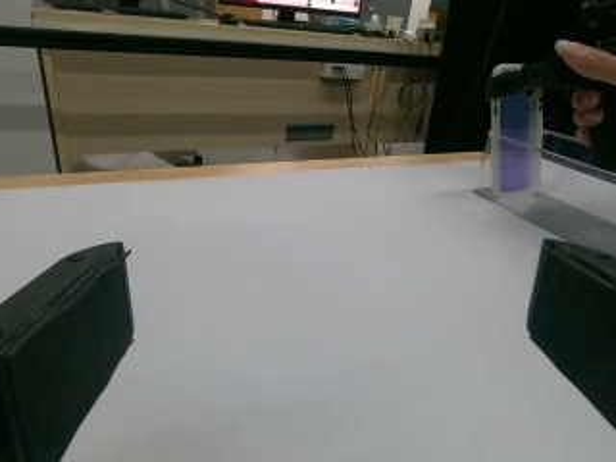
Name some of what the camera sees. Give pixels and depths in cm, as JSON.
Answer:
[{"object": "phone case", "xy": [514, 135], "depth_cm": 48.5}]

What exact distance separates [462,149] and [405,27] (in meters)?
0.71

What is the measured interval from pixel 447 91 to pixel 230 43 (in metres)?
0.82

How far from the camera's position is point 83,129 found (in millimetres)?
1324

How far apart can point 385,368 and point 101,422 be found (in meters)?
0.14

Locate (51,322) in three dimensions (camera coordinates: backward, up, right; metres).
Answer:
(-0.062, -0.014, -0.040)

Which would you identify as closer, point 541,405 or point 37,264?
point 541,405

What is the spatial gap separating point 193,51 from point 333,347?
102.5cm

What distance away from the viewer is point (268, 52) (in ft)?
3.77

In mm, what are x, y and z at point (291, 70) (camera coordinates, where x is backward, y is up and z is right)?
(-1532, 591, -62)

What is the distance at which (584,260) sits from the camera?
0.267 ft

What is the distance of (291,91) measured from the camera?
5.153ft

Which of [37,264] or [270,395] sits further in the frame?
[37,264]

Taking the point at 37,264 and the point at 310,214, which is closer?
the point at 37,264

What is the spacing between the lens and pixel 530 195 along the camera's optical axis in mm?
494

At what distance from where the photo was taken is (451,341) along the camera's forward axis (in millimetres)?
260

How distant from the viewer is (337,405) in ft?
0.68

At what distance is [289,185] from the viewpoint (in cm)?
46.4
